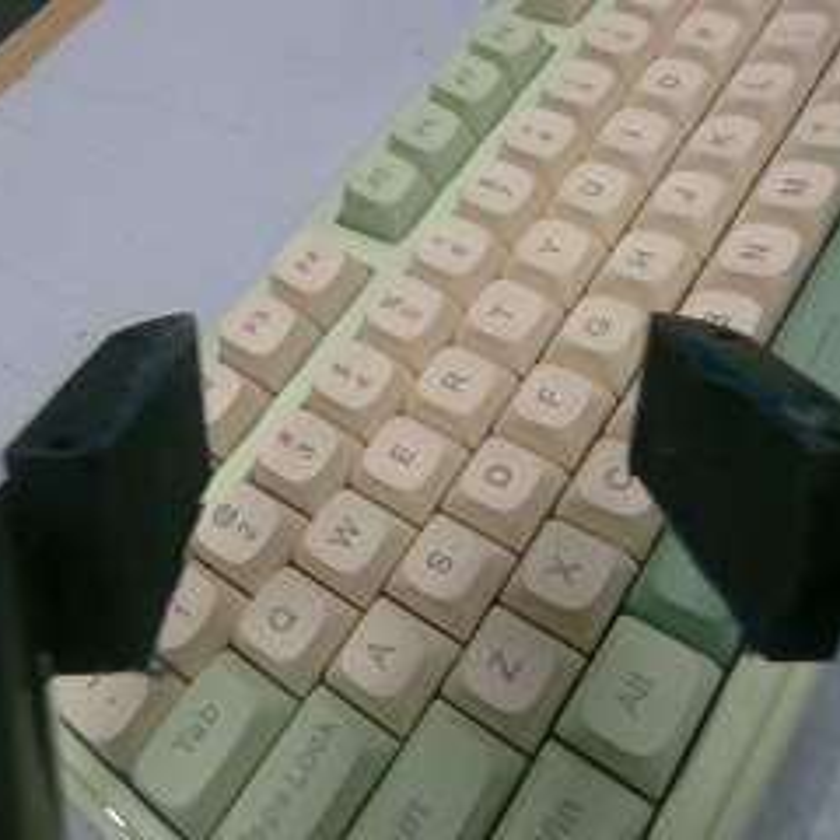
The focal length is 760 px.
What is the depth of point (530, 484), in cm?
13.6
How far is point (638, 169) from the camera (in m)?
0.170
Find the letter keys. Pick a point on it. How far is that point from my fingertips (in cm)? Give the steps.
Where the fingertips would meet: at (416, 388), depth ≈ 10.8 cm
Letter keys: at (463, 463), depth ≈ 14.7 cm
Forward = object depth − fingertip depth = 14.7 − 10.8 = 3.9 cm
Right of the fingertips ≈ 1.1 cm
Down from the fingertips ≈ 1.3 cm
Distance = √(forward² + right² + down²) = √(3.9² + 1.1² + 1.3²) = 4.3 cm
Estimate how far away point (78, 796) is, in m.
0.135
